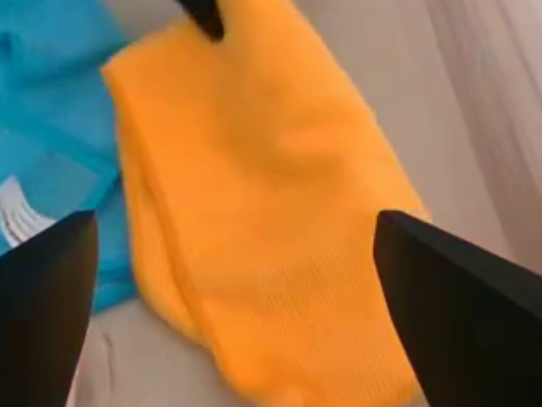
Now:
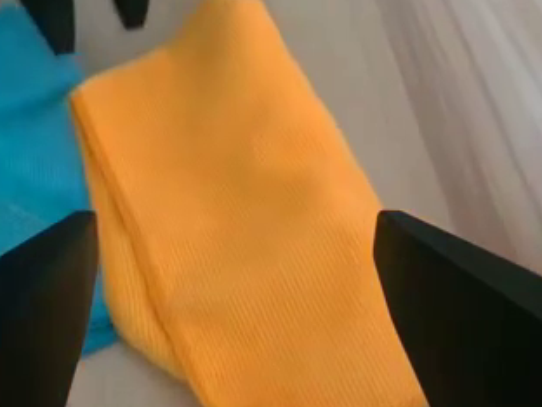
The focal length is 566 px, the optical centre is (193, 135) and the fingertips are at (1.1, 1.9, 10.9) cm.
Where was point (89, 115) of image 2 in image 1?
[120, 88]
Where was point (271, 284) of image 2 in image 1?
[294, 265]
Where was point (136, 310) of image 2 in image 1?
[161, 284]
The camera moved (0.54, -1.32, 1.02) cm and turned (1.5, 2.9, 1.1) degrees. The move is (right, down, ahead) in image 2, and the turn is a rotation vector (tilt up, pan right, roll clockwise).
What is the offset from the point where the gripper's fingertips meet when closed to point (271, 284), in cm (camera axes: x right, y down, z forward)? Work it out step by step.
Match in image 1: (294, 265)
Lens distortion: small
Without the rotation = (294, 265) rotated by (-1.5, -2.9, -1.1) degrees = (268, 278)
Shift in y = 278 − 284 = -6 px, too small to triangulate
Estimated depth ≈ 22.8 cm
Right of the camera = (x − centre x) × depth ÷ focal length = (271 − 193) × 22.8 ÷ 566 = 3.1 cm
Down from the camera = (y − centre y) × depth ÷ focal length = (284 − 135) × 22.8 ÷ 566 = 6.0 cm
From the fingertips = (right, down, depth) − fingertips = (3.1, 6.0, 22.8) − (1.1, 1.9, 10.9) = (2.0, 4.1, 11.9) cm
Between the fingers? no
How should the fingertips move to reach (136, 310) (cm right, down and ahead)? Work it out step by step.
Match in image 1: (161, 284)
Lens distortion: small
Without the rotation = (161, 284) rotated by (-1.5, -2.9, -1.1) degrees = (135, 301)
Shift in y = 301 − 310 = -9 px, too small to triangulate
Estimated depth ≈ 23.6 cm
Right of the camera = (x − centre x) × depth ÷ focal length = (136 − 193) × 23.6 ÷ 566 = -2.4 cm
Down from the camera = (y − centre y) × depth ÷ focal length = (310 − 135) × 23.6 ÷ 566 = 7.3 cm
From the fingertips = (right, down, depth) − fingertips = (-2.4, 7.3, 23.6) − (1.1, 1.9, 10.9) = (-3.5, 5.4, 12.7) cm
Between the fingers? no
